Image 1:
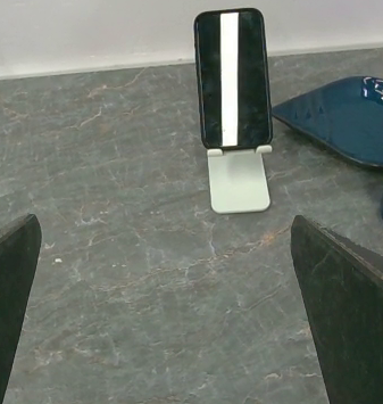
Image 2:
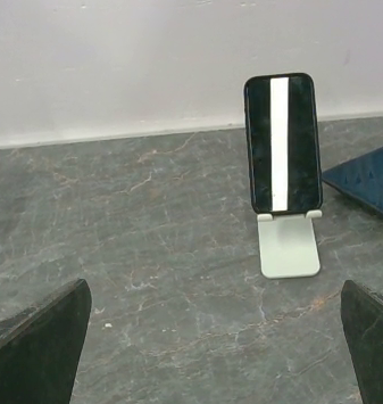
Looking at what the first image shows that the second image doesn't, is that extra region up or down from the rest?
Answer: down
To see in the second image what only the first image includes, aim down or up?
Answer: down
